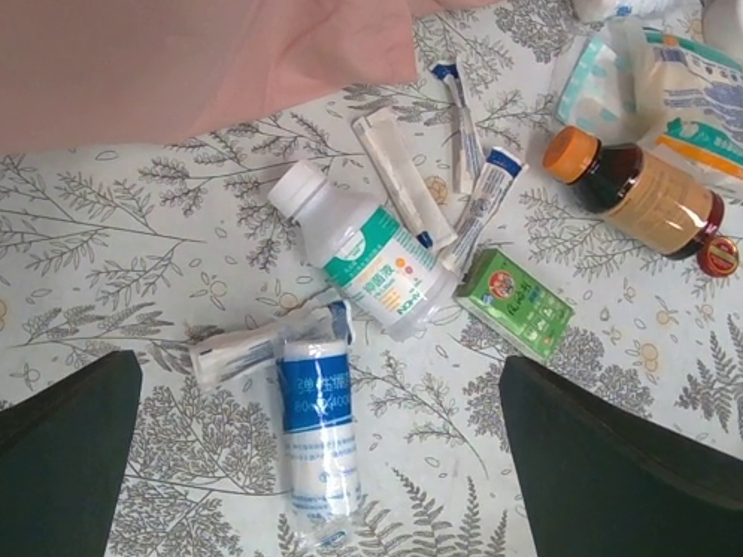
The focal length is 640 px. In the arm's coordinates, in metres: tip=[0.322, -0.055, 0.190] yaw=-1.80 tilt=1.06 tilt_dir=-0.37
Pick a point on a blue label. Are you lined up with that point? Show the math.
Blue label: pixel (312, 377)
Going straight down, the gripper lands at: (239, 381)
Error right in the image ≈ 0.030 m
Error up in the image ≈ 0.002 m
Image right, in the arm's axes = (cos(yaw), sin(yaw)) = (cos(-1.80), sin(-1.80)) = (-0.227, -0.974)
Image up, in the arm's axes = (-sin(yaw), cos(yaw)) = (0.974, -0.227)
Move = error right × image right + error up × image up = 0.030 × (-0.227, -0.974) + 0.002 × (0.974, -0.227) = (-0.005, -0.030) m
New position = tip + move = (0.322, -0.055) + (-0.005, -0.030) = (0.317, -0.085) m
Distance to move = √((-0.005)² + (-0.030)²) = 0.030 m
Lined up (within 0.02 m)? 0.030 ≥ 0.02, so no
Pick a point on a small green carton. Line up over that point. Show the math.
Small green carton: pixel (502, 294)
Going straight down, the gripper lands at: (239, 381)
Error right in the image ≈ 0.137 m
Error up in the image ≈ 0.046 m
Image right, in the arm's axes = (cos(yaw), sin(yaw)) = (cos(-1.80), sin(-1.80)) = (-0.227, -0.974)
Image up, in the arm's axes = (-sin(yaw), cos(yaw)) = (0.974, -0.227)
Move = error right × image right + error up × image up = 0.137 × (-0.227, -0.974) + 0.046 × (0.974, -0.227) = (0.014, -0.144) m
New position = tip + move = (0.322, -0.055) + (0.014, -0.144) = (0.336, -0.199) m
Distance to move = √(0.014² + (-0.144)²) = 0.145 m
Already lined up (within 0.02 m)? 0.145 ≥ 0.02, so no
